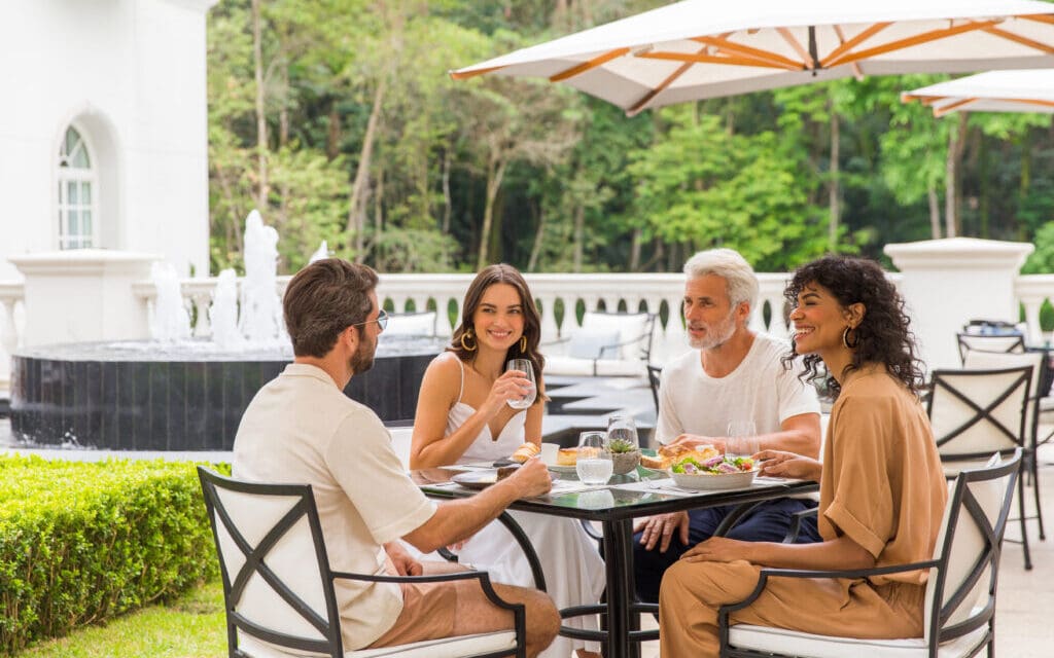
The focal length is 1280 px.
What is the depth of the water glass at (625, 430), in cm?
385.5
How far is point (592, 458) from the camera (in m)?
3.625
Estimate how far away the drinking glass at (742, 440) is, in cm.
379.7
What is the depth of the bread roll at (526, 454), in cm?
411.5
